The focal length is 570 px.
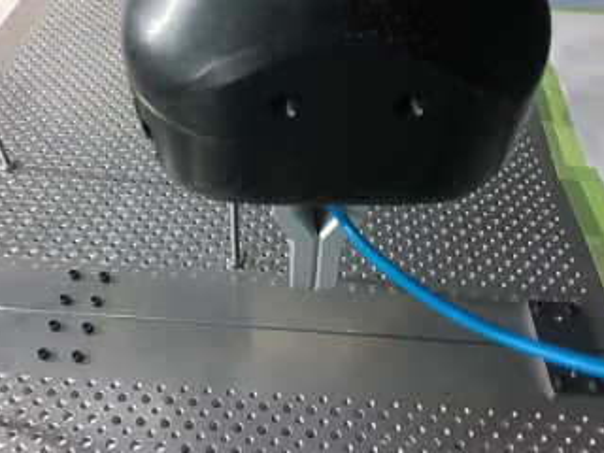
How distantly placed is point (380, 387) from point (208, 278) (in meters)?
0.197

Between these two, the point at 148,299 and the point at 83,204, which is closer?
the point at 148,299

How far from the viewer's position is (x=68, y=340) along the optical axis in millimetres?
510

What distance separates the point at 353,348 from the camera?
1.732 feet

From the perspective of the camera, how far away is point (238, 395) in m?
0.486

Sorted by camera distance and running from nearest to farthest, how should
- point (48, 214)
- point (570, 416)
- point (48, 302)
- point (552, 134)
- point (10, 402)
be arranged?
point (10, 402)
point (570, 416)
point (48, 302)
point (48, 214)
point (552, 134)

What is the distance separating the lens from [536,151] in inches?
29.54

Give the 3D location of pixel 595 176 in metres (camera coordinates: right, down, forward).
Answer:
(0.355, -0.060, 0.722)

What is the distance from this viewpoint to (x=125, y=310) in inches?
21.15

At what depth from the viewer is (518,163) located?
732 mm

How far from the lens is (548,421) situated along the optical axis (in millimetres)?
492

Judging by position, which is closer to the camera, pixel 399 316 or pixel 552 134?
pixel 399 316

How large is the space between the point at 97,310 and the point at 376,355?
26.5 centimetres

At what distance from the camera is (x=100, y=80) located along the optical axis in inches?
31.53

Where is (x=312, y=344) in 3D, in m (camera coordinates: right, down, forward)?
(0.010, 0.109, 0.527)

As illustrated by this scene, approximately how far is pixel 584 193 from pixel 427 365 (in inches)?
12.79

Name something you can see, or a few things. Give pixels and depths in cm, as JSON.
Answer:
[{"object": "black plate", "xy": [563, 331], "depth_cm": 55.5}]

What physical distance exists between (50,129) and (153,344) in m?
0.360
